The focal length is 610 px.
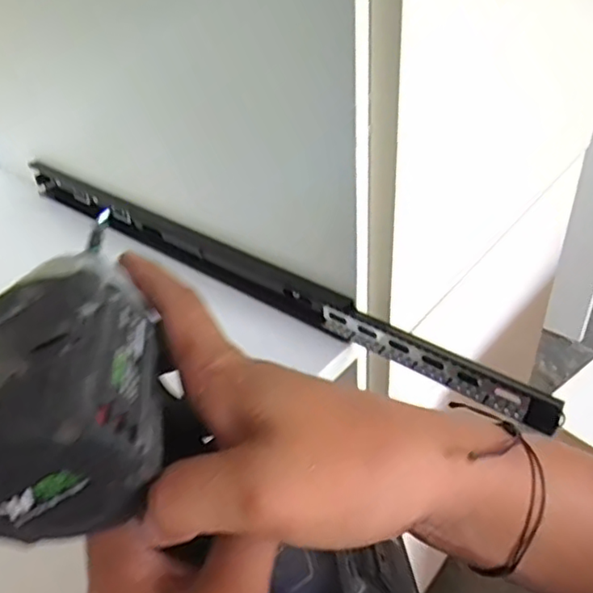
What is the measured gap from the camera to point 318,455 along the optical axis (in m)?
0.183

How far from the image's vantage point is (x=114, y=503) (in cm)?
19.1

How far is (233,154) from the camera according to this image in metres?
0.630

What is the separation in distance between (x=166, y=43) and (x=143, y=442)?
19.99 inches

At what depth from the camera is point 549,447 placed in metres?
0.234

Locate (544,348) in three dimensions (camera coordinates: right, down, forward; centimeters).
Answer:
(51.9, 10.9, 126.8)

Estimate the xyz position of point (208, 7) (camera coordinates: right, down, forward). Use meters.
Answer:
(-0.082, -0.268, 0.562)

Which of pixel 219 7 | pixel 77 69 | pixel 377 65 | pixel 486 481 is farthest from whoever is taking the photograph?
pixel 77 69

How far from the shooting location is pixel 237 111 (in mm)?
613

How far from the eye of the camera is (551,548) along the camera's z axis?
0.218 metres

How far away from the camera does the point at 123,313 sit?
0.217 metres

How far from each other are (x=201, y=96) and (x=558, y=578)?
21.12 inches

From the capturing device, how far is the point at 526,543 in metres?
0.213

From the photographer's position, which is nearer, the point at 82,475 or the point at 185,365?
the point at 82,475

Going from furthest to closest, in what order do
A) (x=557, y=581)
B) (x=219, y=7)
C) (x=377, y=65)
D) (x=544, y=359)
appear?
(x=544, y=359), (x=219, y=7), (x=377, y=65), (x=557, y=581)

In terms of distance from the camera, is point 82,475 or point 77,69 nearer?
point 82,475

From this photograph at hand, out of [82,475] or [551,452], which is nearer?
[82,475]

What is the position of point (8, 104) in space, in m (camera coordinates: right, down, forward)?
(-0.309, -0.206, 0.650)

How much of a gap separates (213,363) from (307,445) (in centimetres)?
4.9

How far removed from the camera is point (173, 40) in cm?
59.2

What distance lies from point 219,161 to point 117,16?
0.551ft

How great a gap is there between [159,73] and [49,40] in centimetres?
11.5

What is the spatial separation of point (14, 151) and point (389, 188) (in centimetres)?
50.2
